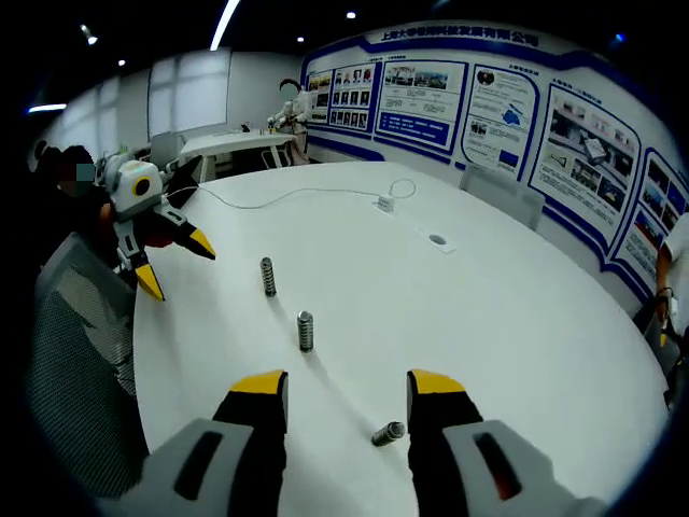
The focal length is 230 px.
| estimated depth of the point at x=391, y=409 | 0.19 m |
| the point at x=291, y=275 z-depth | 0.34 m |
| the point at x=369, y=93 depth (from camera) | 2.38 m |
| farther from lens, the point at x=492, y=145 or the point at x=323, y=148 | the point at x=323, y=148 |
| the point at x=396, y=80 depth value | 1.99 m |
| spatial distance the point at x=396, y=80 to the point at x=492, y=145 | 1.42 m |
